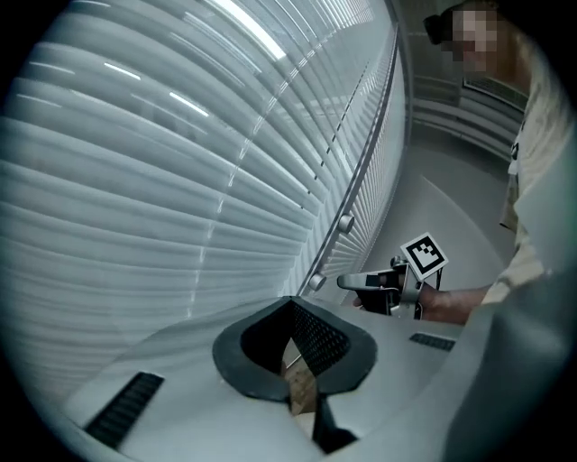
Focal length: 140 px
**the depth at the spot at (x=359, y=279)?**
About 21.8 cm

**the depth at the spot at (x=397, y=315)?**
About 17.2 cm

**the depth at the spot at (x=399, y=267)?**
About 18.6 cm

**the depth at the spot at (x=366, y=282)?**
About 20.8 cm

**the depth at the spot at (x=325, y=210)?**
About 24.9 cm

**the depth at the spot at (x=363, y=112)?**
About 22.2 cm

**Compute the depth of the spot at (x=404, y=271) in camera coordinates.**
About 18.1 cm

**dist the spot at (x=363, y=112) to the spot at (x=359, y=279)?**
About 35.2 cm

